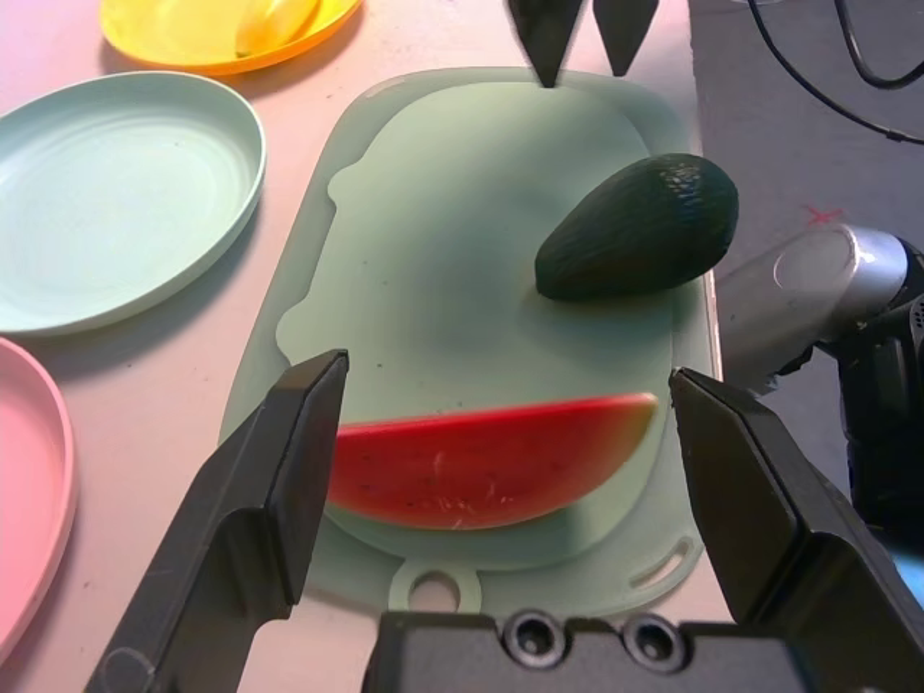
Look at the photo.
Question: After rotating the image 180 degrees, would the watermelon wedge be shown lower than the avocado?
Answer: no

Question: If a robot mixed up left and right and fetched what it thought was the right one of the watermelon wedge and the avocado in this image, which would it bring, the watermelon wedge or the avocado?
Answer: the watermelon wedge

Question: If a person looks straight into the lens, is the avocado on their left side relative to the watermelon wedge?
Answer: yes

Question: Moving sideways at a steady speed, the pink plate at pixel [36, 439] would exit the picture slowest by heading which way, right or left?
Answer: right

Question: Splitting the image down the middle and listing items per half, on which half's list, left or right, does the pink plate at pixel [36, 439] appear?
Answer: left

